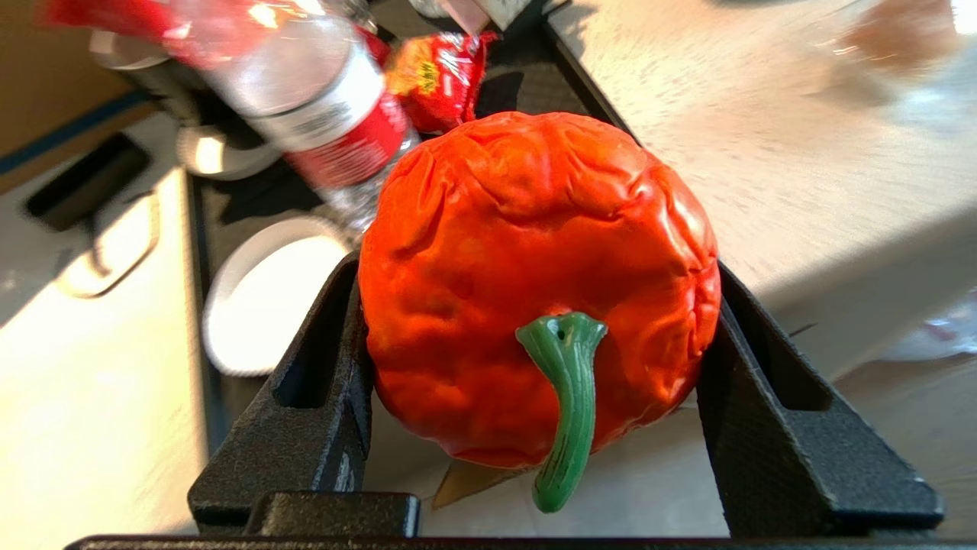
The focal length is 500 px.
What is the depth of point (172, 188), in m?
0.427
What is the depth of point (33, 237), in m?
0.452
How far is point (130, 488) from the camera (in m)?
0.309
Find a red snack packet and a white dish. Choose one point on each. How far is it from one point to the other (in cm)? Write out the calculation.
Red snack packet: at (435, 77), depth ≈ 33.9 cm
White dish: at (259, 299), depth ≈ 35.4 cm
Offset in the image plane ≈ 19.9 cm
Depth offset = 35.4 - 33.9 = 1.5 cm
Total distance = √(offset in the image plane² + depth offset²) = √(19.9² + 1.5²) = 20.0 cm
